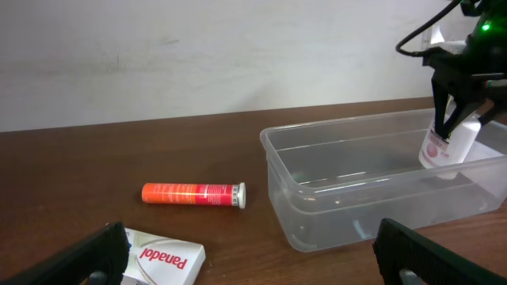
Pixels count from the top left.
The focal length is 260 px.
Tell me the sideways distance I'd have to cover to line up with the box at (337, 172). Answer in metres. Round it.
right: 0.13
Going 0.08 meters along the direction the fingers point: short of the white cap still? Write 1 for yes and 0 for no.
1
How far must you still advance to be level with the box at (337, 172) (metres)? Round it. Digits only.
0.26
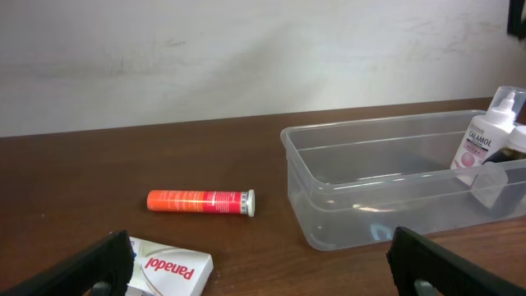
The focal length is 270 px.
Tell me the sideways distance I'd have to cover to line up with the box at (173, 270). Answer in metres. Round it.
left: 0.08
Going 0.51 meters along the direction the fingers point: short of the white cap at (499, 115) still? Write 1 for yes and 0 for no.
0
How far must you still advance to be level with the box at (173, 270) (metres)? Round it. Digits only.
0.10
